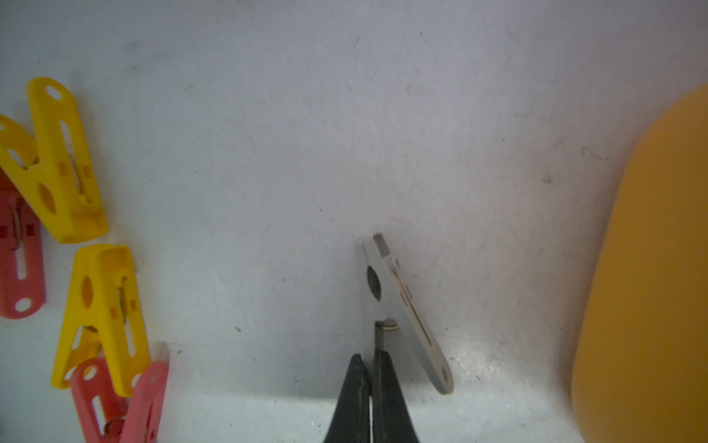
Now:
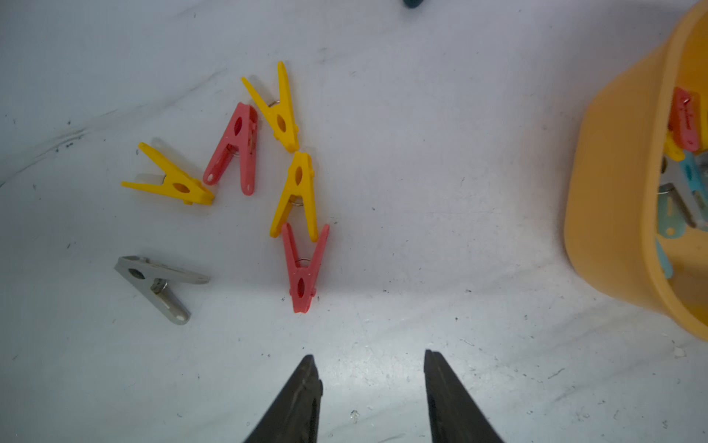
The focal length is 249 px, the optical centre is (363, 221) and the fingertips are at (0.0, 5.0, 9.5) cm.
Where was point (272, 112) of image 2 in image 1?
[30, 180]
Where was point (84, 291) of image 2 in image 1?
out of view
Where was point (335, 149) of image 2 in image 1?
[169, 229]
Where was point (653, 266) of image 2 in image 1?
out of view
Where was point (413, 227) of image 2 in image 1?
[307, 359]
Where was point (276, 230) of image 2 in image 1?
[61, 380]
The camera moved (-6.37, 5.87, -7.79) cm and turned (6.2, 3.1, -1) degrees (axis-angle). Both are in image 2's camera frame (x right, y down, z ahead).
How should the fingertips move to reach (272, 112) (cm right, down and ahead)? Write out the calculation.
In image 1: (30, 180)
Lens distortion: small
Without the rotation = (30, 180) rotated by (-6.2, -3.1, 1) degrees = (-5, 199)
Disparity in x = -5 - 272 = -277 px
Pixels from centre = -5 - 363 = -368 px
Depth = (focal length * move right - pixels from centre * move ahead) / disparity = (249 * (-6.37) - (-368) * (-7.79)) / (-277) = (-1586.13 - 2866.72) / (-277) = -4452.85 / (-277) = 16.1 cm
Right of the camera ~ -5.9 cm
Down from the camera ~ -6.6 cm
Offset = (right, down, depth) - fingertips = (-5.9, -6.6, 16.1) - (0.0, 5.0, 9.5) = (-5.9, -11.6, 6.6) cm
Between the fingers? no
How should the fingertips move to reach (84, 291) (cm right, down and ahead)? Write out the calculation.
In image 1: out of view, so can't triangulate
Estimated depth ~ 16.5 cm
Right of the camera ~ -18.6 cm
Down from the camera ~ 4.3 cm
Offset = (right, down, depth) - fingertips = (-18.6, 4.3, 16.5) - (0.0, 5.0, 9.5) = (-18.6, -0.7, 7.0) cm
Between the fingers? no
